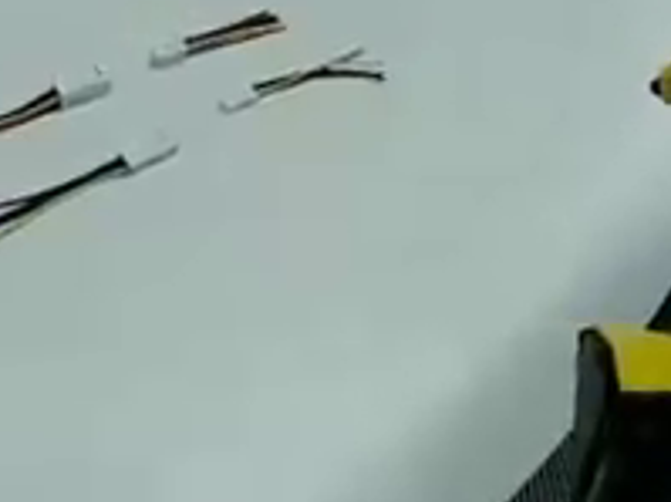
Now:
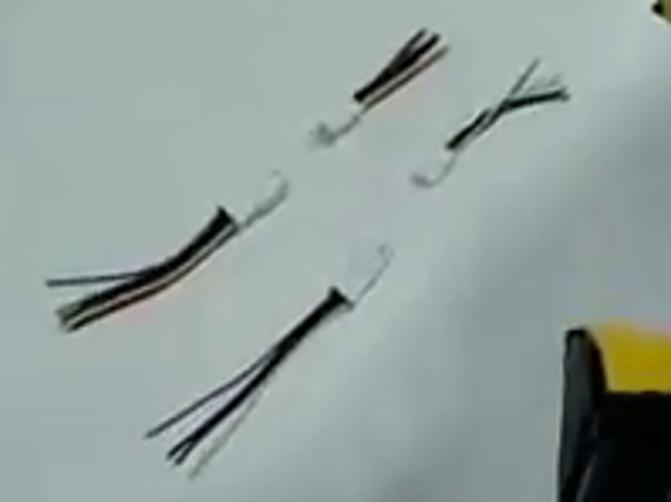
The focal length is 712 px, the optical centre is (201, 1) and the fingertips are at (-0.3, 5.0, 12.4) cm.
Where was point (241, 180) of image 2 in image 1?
[78, 76]
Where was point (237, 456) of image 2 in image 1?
[6, 247]
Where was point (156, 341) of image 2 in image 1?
out of view
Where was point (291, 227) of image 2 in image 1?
[105, 113]
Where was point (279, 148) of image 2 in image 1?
[113, 59]
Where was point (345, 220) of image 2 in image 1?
[149, 118]
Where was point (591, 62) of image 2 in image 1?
[413, 58]
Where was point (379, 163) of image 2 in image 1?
[191, 87]
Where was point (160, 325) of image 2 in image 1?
out of view
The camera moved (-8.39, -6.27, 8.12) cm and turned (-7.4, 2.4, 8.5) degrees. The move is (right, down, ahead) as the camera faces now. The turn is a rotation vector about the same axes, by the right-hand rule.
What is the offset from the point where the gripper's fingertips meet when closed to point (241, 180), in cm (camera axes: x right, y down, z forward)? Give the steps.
In image 1: (78, 76)
Lens distortion: small
With the camera's turn undone = (78, 76) rotated by (7.4, -2.4, -8.5) degrees = (54, 4)
Disparity in x = 54 - 241 = -187 px
Pixels from centre = 54 - 201 = -147 px
Depth = (focal length * move right - pixels from centre * move ahead) / disparity = (712 * (-8.39) - (-147) * 8.12) / (-187) = (-5973.68 - (-1193.64)) / (-187) = -4780.04 / (-187) = 25.6 cm
Right of the camera ~ 1.4 cm
Down from the camera ~ 6.6 cm
From the fingertips = (right, down, depth) - fingertips = (1.4, 6.6, 25.6) - (-0.3, 5.0, 12.4) = (1.7, 1.6, 13.2) cm
Would the fingertips close on that exact spot? no
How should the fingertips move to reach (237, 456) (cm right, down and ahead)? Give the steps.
In image 1: (6, 247)
Lens distortion: too large to triangulate
Depth by eye ~ 17.9 cm
Right of the camera ~ 1.1 cm
Down from the camera ~ 13.4 cm
From the fingertips = (right, down, depth) - fingertips = (1.1, 13.4, 17.9) - (-0.3, 5.0, 12.4) = (1.4, 8.4, 5.5) cm
Would the fingertips close on that exact spot? no
